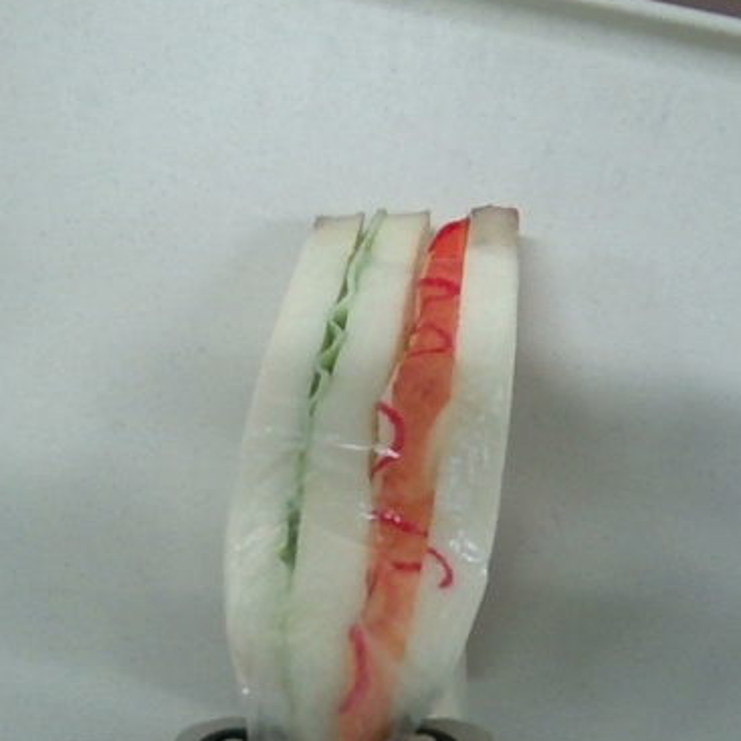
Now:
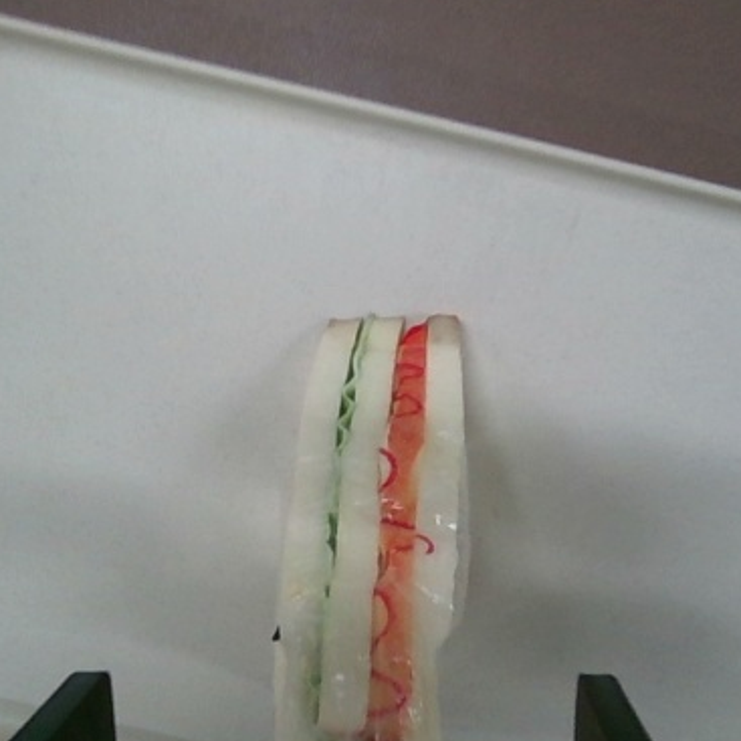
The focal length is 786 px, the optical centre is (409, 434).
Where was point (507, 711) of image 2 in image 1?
out of view
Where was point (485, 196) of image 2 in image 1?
[537, 82]
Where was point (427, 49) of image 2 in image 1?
out of view
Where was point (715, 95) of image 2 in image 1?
out of view
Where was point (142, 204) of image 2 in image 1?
[67, 111]
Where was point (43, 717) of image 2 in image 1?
on the gripper
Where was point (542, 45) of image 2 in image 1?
out of view
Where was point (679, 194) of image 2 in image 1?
out of view
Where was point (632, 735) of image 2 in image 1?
on the gripper
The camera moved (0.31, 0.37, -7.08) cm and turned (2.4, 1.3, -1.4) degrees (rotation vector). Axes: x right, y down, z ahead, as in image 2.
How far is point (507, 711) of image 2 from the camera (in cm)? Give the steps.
Same point in image 1: out of view, so can't triangulate
Depth by eye ≈ 30.3 cm
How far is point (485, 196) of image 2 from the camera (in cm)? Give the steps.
Same point in image 1: (537, 82)
Lens distortion: small
Without the rotation = (537, 82) rotated by (-2.4, -1.3, 1.4) degrees = (525, 125)
Disparity in y = 125 - 196 = -71 px
Pixels from centre = 125 - 434 = -309 px
Depth = (focal length * move down - pixels from centre * move ahead) / disparity = (786 * 0.37 - (-309) * (-7.08)) / (-71) = (290.82 - 2187.72) / (-71) = -1896.9 / (-71) = 26.7 cm
